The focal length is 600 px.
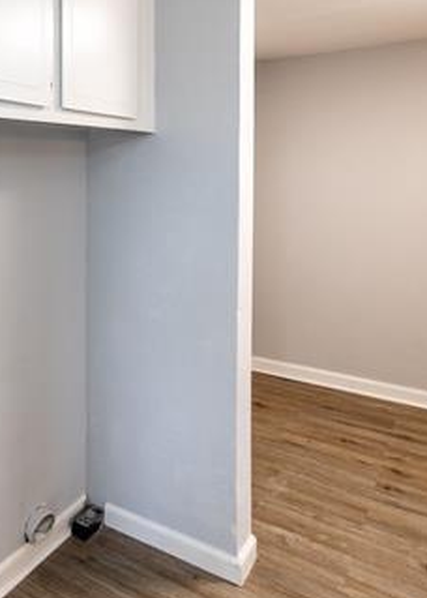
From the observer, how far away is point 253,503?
2.80 m

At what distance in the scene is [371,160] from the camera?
4.21m

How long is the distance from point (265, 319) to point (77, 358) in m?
2.41

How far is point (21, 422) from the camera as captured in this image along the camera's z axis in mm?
2116

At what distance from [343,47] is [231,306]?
260 centimetres

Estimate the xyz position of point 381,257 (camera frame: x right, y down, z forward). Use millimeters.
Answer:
(1059, -259, 4240)

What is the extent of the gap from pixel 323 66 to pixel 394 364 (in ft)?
6.69

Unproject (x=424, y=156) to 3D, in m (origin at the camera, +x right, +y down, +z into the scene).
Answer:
(1.26, -0.87, 4.06)

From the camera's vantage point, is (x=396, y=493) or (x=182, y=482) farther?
(x=396, y=493)

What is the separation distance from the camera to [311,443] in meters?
3.49

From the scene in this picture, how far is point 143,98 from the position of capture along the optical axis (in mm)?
2166

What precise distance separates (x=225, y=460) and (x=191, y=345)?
441mm

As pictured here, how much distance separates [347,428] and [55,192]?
2.34 metres

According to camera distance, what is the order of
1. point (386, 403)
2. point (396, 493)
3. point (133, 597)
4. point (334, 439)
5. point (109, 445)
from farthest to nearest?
point (386, 403), point (334, 439), point (396, 493), point (109, 445), point (133, 597)

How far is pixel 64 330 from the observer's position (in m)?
2.34

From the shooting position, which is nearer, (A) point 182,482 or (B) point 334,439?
(A) point 182,482

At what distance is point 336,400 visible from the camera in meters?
4.20

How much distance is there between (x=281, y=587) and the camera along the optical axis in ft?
7.36

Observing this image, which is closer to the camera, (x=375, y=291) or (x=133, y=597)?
(x=133, y=597)

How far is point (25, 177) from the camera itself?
6.78 feet

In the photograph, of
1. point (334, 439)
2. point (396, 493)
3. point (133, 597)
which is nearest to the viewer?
point (133, 597)

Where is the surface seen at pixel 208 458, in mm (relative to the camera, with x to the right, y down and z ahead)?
(-32, 607, 2288)

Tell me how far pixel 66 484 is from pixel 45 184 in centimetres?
122
